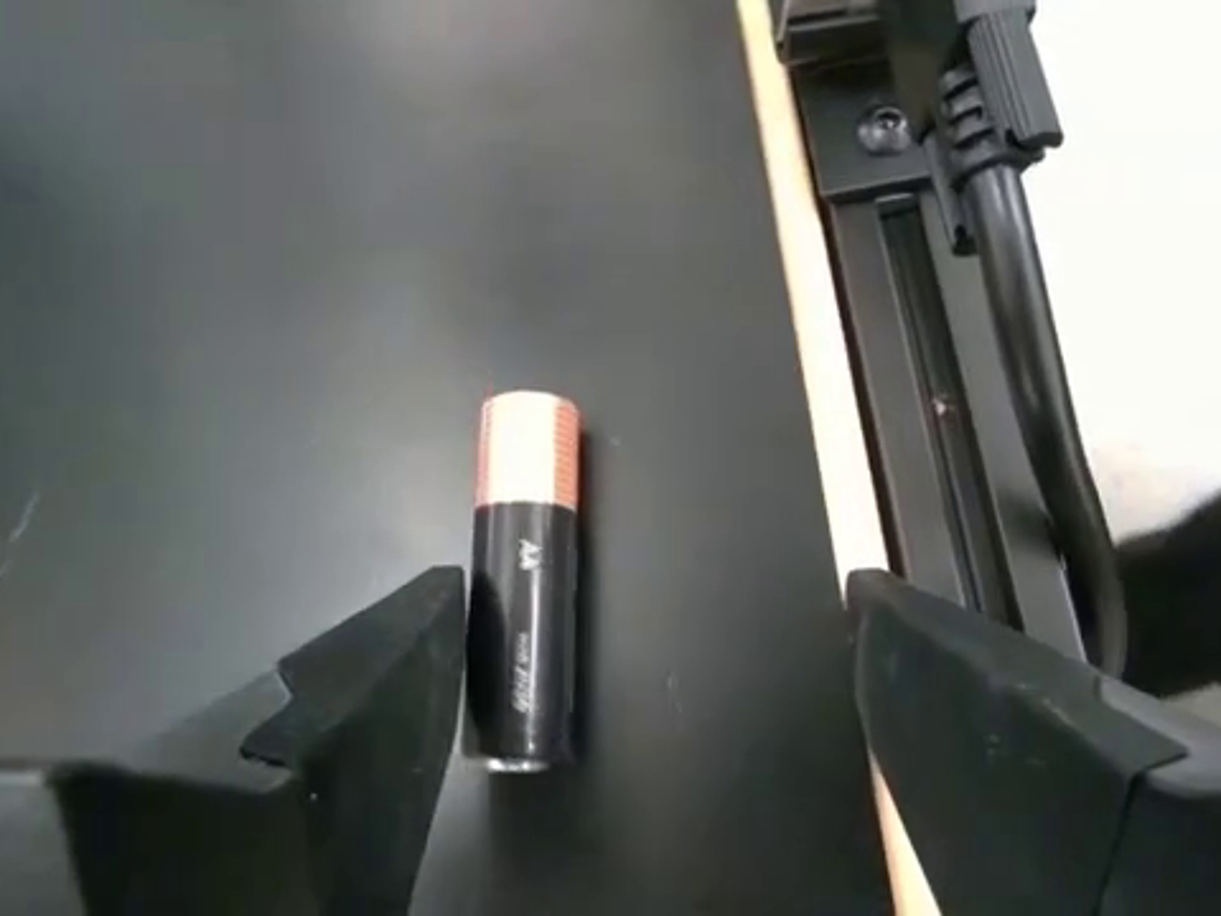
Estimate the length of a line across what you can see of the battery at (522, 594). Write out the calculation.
Actual span ≈ 5.3 cm
Edge pixels: (519, 772), (527, 393)
Span in the image = sqrt((527 - 519)^2 + (772 - 393)^2) = 379 px
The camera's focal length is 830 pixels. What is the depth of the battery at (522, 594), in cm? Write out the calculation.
Distance = focal length * actual span / span in the image = 830 * 5.3 / 379 = 11.6 cm
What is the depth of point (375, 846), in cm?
7.5
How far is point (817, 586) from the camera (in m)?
0.12
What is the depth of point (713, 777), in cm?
11.7
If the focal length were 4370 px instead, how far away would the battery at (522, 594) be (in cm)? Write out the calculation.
Distance = focal length * actual span / span in the image = 4370 * 5.3 / 379 = 61.1 cm
